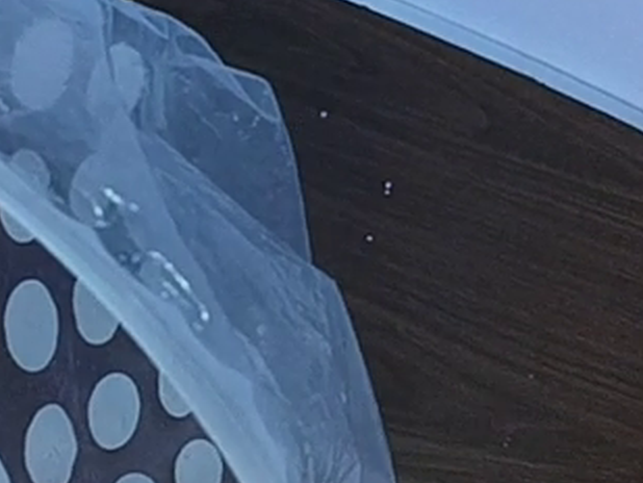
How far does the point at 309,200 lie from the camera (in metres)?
0.398

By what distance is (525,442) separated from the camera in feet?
1.239

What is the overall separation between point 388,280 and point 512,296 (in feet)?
0.262

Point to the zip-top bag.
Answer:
(65, 357)

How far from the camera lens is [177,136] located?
0.859 ft

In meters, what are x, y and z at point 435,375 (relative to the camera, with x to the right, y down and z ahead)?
(0.062, 0.074, 0.379)

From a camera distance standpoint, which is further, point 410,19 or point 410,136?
point 410,19

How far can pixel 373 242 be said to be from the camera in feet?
1.308

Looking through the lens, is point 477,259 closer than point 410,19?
Yes

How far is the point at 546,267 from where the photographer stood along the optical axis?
0.425 m

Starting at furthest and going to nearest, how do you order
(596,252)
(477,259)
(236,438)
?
(596,252) > (477,259) > (236,438)

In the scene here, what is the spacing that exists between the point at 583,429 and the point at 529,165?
0.174 meters

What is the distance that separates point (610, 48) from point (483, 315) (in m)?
0.227

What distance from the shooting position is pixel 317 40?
17.45 inches

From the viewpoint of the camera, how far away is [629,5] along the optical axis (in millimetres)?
435

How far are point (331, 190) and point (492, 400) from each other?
0.150m

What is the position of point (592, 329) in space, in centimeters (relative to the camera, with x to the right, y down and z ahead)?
(16.8, 5.7, 41.8)

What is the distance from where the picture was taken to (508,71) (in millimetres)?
480
